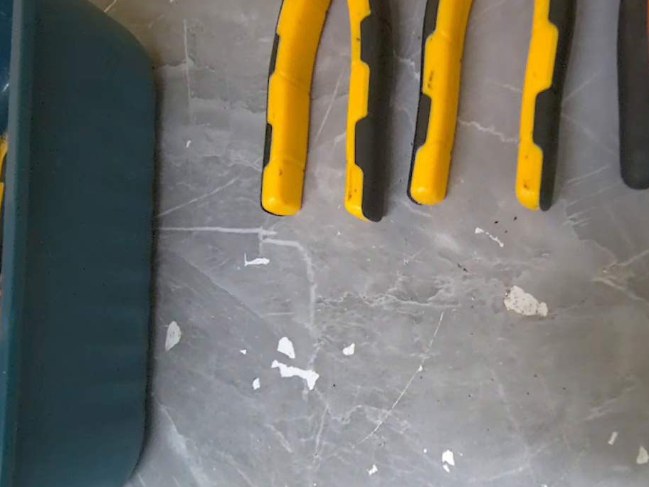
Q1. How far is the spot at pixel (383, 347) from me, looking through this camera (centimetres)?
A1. 18.0 centimetres

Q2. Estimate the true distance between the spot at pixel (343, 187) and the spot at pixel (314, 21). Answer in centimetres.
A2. 6.5 centimetres

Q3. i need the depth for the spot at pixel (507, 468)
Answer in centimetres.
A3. 14.6 centimetres

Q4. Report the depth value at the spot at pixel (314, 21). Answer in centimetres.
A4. 21.3 centimetres

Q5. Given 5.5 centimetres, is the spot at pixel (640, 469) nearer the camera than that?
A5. no

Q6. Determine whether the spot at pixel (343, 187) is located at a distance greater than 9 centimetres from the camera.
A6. yes

